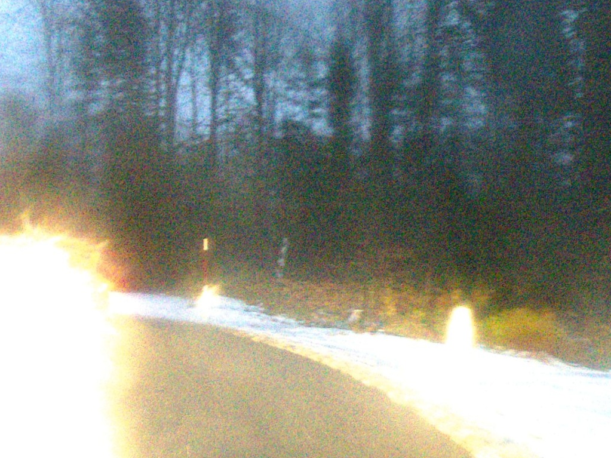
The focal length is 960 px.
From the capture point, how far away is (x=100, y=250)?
146ft

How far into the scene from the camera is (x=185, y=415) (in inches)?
420

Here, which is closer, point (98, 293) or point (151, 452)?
point (151, 452)

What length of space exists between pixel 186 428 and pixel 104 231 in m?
36.7

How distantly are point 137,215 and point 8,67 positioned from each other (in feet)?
59.4

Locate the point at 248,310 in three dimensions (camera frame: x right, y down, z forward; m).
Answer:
(-1.98, 2.73, 34.08)

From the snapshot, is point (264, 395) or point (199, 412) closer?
point (199, 412)

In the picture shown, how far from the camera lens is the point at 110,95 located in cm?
4715

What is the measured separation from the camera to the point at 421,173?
5091 centimetres

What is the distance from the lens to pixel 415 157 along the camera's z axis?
50.6 meters

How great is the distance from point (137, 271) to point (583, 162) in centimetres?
2216

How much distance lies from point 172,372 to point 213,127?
4365 centimetres

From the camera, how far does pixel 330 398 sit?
11.7 meters

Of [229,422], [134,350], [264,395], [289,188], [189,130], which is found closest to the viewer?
[229,422]

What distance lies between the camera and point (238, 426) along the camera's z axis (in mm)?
9840

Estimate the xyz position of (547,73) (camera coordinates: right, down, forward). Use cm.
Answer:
(709, -437, 2801)

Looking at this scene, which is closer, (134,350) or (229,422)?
(229,422)

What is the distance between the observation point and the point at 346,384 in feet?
42.3

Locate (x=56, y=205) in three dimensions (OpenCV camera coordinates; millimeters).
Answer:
(-13979, -1226, 56064)

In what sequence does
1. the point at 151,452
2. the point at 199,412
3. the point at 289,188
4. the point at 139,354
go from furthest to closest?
the point at 289,188 → the point at 139,354 → the point at 199,412 → the point at 151,452

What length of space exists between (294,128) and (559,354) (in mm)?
41810

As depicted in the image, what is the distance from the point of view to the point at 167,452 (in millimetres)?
8558

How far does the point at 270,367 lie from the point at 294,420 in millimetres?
5388
